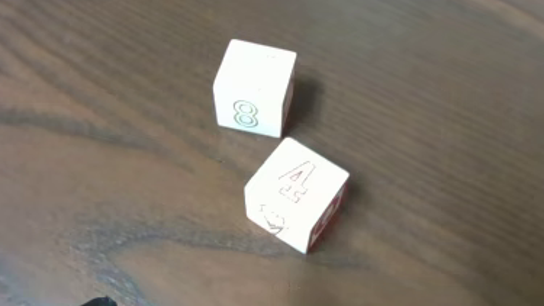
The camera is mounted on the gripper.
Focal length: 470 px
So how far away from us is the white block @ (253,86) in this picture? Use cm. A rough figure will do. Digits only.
20
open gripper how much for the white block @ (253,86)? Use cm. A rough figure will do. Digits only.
3
